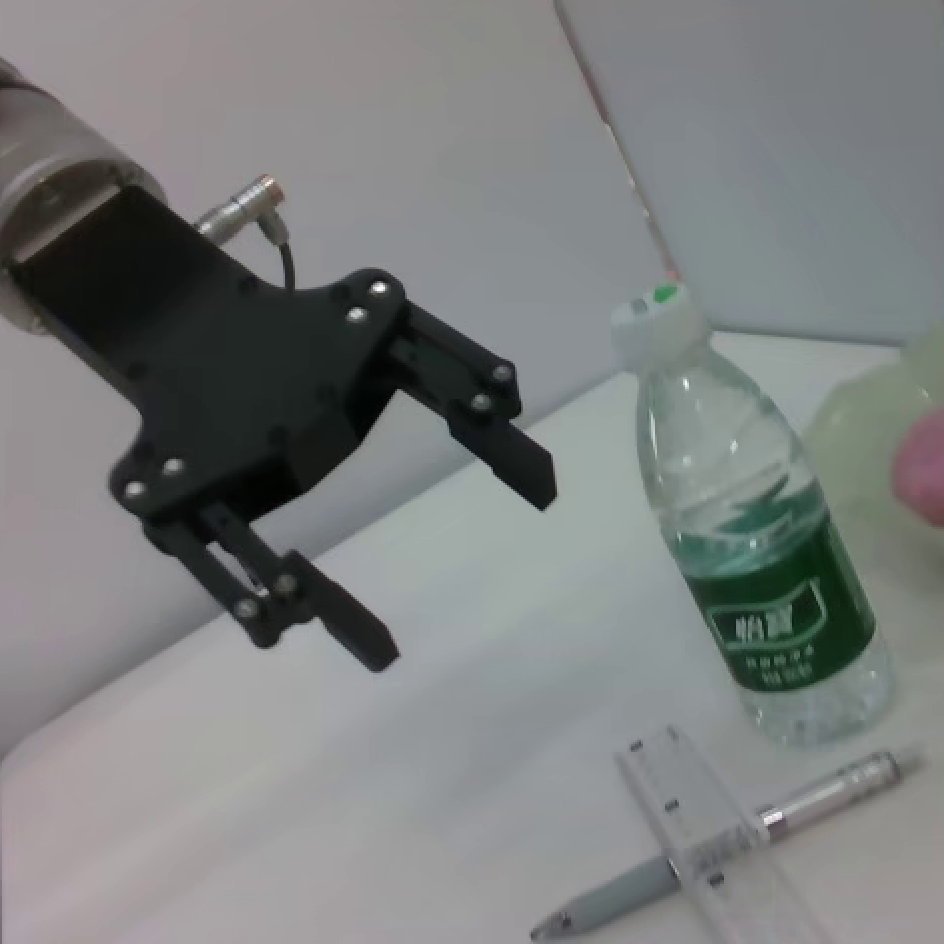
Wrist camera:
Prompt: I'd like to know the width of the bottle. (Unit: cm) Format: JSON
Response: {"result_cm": 5.8}

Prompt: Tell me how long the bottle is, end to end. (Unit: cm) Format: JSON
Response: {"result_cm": 17.9}

